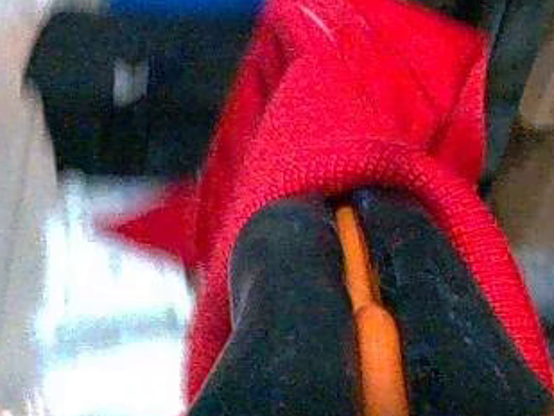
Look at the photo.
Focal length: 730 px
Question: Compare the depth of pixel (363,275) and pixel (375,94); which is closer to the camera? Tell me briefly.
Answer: Closer: pixel (363,275)

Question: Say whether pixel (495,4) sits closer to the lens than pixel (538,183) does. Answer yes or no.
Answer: yes

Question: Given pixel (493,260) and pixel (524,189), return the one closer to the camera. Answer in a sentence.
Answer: Pixel (493,260) is nearer.

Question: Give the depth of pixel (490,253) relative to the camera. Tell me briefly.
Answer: Close to 10.1 centimetres.

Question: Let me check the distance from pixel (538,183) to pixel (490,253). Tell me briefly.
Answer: Estimated: 88.4 centimetres.

